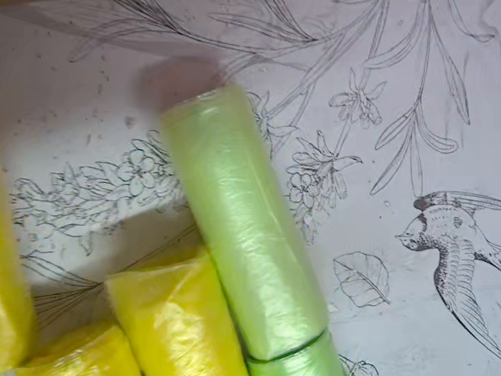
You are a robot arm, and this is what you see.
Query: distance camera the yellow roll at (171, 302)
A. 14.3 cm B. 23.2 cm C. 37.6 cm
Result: B. 23.2 cm
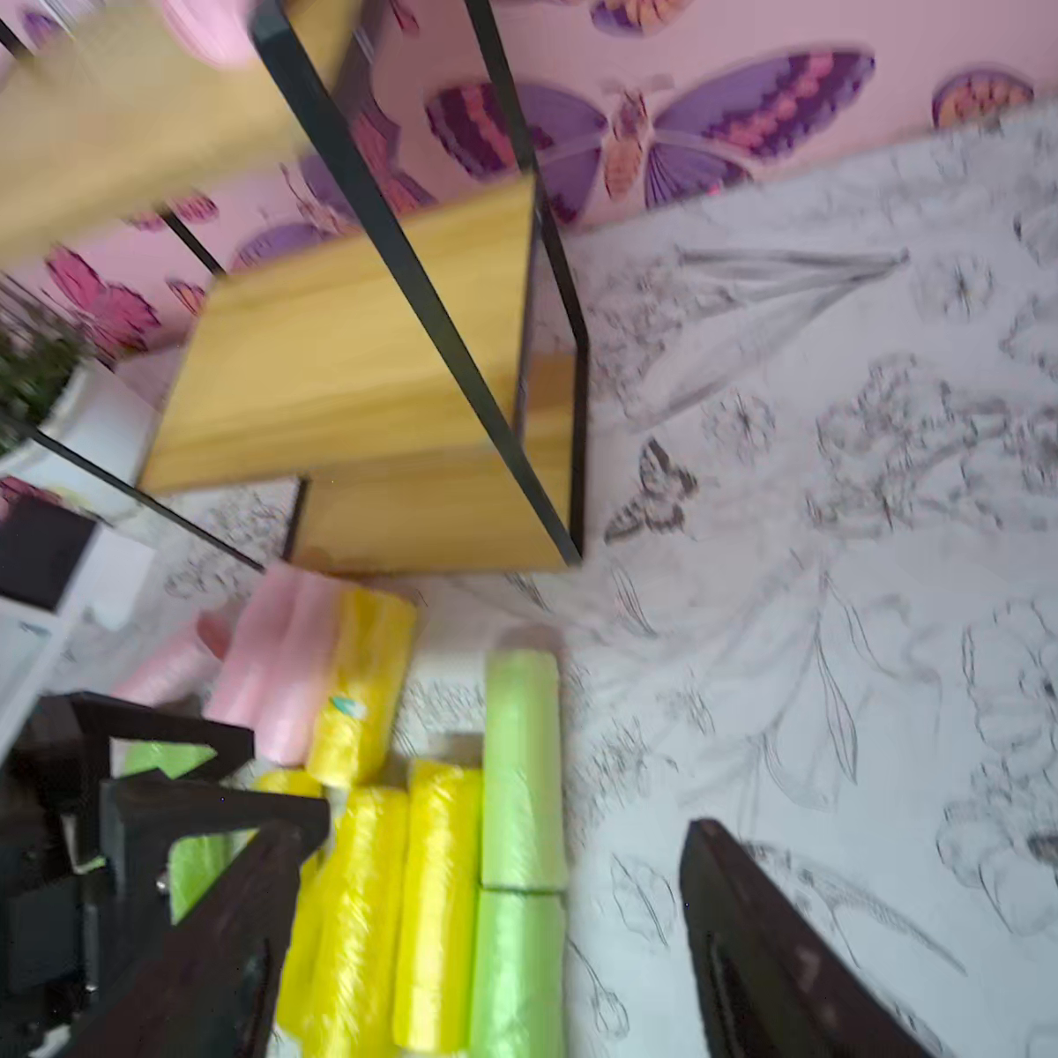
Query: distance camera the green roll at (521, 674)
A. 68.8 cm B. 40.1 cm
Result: B. 40.1 cm
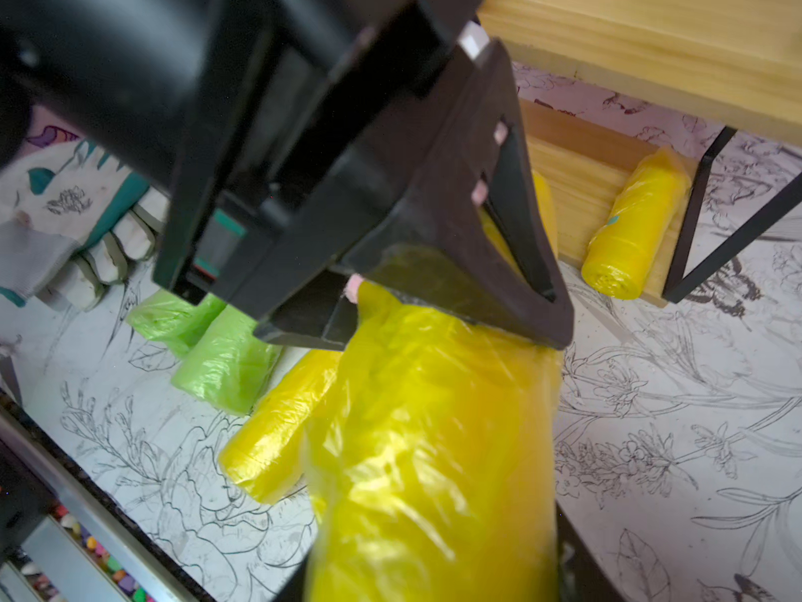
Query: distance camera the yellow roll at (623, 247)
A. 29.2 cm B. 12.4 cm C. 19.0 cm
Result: A. 29.2 cm
